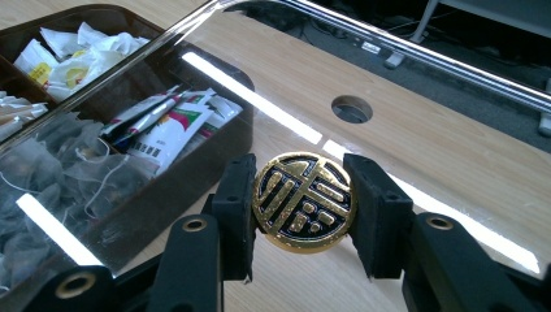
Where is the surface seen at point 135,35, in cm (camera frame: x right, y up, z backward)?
(-16.3, 14.1, -32.9)

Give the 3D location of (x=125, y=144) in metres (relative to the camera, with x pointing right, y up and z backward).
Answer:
(-0.128, 0.009, -0.241)

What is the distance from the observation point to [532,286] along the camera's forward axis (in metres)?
0.059

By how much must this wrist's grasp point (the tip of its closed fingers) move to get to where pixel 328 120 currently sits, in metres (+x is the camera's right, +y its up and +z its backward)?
(0.052, 0.047, -0.213)

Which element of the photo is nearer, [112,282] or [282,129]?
[112,282]

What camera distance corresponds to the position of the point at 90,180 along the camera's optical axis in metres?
0.191

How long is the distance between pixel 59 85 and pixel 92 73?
0.100 feet

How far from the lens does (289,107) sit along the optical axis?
33.4cm

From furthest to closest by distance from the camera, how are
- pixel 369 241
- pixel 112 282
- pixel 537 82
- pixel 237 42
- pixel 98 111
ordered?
pixel 537 82, pixel 237 42, pixel 98 111, pixel 369 241, pixel 112 282

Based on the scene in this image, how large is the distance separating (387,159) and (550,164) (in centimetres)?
18.5

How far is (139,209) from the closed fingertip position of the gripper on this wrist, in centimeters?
13.0

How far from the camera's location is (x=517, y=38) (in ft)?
5.846

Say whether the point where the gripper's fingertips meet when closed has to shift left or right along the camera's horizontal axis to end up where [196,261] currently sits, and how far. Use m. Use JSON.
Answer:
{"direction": "left", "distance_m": 0.024}

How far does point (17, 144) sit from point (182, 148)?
0.115m

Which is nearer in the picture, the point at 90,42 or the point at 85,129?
the point at 85,129

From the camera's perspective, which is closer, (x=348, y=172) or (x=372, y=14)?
(x=348, y=172)

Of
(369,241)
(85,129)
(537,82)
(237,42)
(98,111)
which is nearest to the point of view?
(369,241)

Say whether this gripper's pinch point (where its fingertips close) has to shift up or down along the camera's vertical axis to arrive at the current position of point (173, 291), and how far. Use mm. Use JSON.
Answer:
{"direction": "down", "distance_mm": 17}

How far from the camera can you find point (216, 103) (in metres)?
0.263

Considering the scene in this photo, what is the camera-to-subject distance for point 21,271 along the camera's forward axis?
0.153m

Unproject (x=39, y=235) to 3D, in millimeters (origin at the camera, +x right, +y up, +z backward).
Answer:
(-142, -48, -169)

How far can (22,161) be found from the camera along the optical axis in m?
0.193

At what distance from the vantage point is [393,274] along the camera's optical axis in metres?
0.076

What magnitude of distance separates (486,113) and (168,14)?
145.2 centimetres

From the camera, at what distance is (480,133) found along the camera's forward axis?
1.088 ft

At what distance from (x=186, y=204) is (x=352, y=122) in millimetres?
207

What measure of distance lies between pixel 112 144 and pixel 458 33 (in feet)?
7.151
